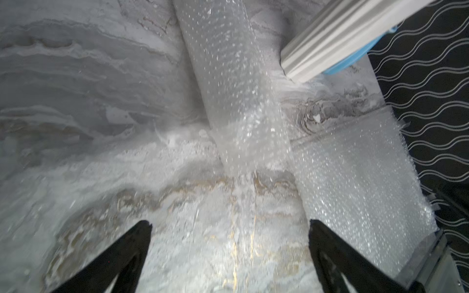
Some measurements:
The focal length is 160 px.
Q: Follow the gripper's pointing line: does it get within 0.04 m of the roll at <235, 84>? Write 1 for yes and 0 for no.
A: 0
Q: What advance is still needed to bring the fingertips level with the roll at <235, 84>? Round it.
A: 13 cm or so.
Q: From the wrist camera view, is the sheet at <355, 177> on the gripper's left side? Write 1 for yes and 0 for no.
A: 0
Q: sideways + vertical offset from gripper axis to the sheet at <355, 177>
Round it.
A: It's 27 cm right and 14 cm down in the gripper's frame.
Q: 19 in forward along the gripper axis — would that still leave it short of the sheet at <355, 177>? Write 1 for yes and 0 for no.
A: 0
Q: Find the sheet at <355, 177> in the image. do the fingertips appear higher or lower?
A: In the image, the fingertips appear lower than the sheet at <355, 177>.
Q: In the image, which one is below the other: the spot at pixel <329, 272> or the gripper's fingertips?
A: The spot at pixel <329, 272> appears below the gripper's fingertips in the image.
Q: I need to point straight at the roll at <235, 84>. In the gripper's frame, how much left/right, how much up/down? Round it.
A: In the gripper's own frame, pointing the fingers straight at the roll at <235, 84> calls for a shift of 1 cm right and 6 cm up.
